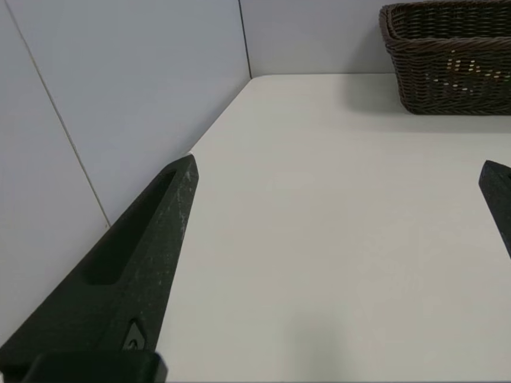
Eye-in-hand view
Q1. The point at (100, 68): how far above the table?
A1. ~12cm

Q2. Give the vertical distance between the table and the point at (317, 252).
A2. ~0cm

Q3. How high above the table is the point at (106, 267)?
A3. ~15cm

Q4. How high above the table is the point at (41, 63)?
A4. ~15cm

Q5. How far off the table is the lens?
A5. ~21cm

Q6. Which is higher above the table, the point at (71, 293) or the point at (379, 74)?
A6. The point at (71, 293)

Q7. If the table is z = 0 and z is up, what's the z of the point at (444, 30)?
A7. ~7cm

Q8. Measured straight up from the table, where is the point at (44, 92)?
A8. ~13cm

